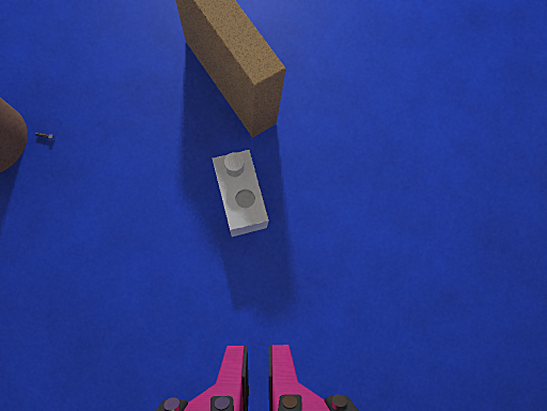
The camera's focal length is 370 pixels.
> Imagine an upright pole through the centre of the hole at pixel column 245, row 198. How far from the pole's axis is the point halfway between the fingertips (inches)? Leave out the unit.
4.6
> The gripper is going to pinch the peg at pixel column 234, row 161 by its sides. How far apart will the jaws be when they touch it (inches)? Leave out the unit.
0.7
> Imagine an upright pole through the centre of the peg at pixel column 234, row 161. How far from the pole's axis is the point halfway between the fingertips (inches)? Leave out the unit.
5.8
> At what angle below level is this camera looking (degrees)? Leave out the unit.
76
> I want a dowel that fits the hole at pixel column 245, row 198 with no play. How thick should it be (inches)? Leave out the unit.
0.7
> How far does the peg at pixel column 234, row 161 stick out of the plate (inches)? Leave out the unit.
0.7
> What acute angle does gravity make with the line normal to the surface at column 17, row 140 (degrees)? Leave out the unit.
89
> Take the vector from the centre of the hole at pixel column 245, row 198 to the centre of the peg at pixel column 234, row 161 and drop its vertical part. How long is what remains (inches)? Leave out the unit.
1.3
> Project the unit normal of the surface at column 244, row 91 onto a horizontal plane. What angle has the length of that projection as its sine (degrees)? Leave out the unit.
90
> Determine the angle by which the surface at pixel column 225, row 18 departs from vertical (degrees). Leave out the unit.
90
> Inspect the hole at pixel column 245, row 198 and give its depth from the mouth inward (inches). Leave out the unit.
0.3
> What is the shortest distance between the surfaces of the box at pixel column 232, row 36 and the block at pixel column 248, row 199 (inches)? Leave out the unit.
1.2
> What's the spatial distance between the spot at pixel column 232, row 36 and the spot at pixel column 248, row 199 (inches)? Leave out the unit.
5.7
